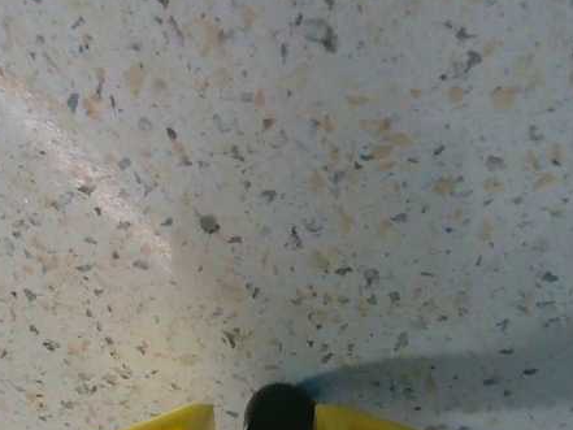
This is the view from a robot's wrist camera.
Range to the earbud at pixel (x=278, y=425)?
9.7 cm.
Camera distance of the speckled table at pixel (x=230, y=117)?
8.3 cm.
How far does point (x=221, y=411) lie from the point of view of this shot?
10.7 cm.
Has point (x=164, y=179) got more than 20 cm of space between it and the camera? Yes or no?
No.
